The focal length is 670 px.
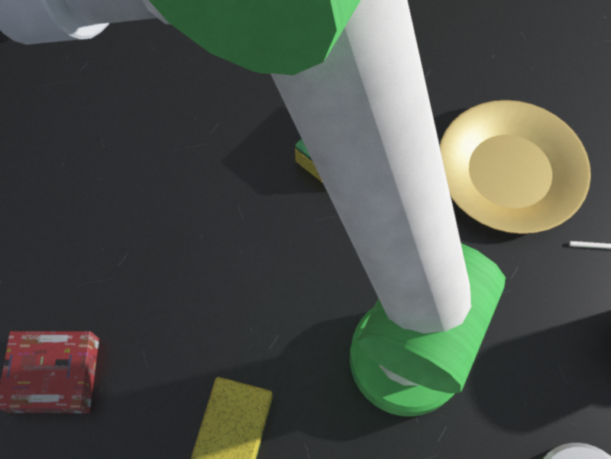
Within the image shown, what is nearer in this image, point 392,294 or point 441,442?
point 392,294

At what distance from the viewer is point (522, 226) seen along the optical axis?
708 mm

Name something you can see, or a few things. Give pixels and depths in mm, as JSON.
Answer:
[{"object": "box", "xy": [48, 372], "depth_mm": 637}]

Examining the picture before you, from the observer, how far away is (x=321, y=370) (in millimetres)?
665

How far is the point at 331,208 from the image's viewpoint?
2.414 feet

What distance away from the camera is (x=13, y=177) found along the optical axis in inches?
29.68

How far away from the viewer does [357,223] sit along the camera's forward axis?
0.36m

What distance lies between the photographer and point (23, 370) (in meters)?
0.64

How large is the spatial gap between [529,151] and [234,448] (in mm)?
453

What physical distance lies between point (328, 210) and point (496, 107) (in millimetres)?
227

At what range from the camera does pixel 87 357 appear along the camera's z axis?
644 millimetres

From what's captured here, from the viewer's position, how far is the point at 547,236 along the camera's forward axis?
72.0 centimetres

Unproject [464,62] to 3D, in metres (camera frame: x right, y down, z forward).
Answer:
(0.192, -0.202, 0.812)

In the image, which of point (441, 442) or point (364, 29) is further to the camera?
point (441, 442)

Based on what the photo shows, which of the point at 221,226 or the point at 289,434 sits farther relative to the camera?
the point at 221,226

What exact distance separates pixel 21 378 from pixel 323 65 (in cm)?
50.9

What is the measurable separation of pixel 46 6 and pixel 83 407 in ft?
1.30

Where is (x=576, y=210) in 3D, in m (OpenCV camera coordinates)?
(0.287, -0.020, 0.711)
